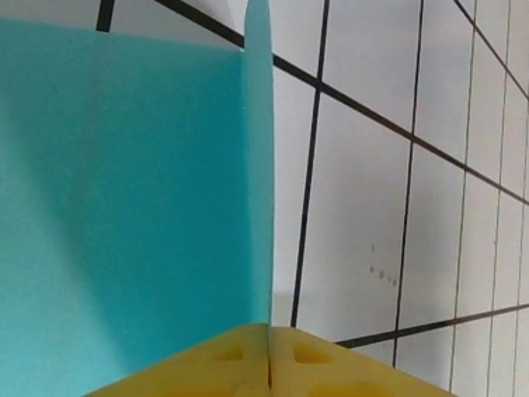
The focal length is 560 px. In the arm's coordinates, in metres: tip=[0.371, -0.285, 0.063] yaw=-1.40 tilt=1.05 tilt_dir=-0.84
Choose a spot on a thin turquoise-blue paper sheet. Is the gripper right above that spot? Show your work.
Thin turquoise-blue paper sheet: pixel (86, 170)
Going straight down, the gripper lands at: (69, 308)
Offset right in the image ≈ 0.004 m
Offset up in the image ≈ 0.031 m
Image right, in the arm's axes = (cos(yaw), sin(yaw)) = (cos(-1.40), sin(-1.40)) = (0.170, -0.985)
Image up, in the arm's axes = (-sin(yaw), cos(yaw)) = (0.985, 0.170)
Move = offset right · image right + offset up · image up = 0.004 · (0.170, -0.985) + 0.031 · (0.985, 0.170) = (0.031, 0.001) m
New position = tip + move = (0.371, -0.285) + (0.031, 0.001) = (0.402, -0.284) m
Distance to move = √(0.031² + 0.001²) = 0.031 m
Lined up (within 0.02 m)? 0.031 ≥ 0.02, so no
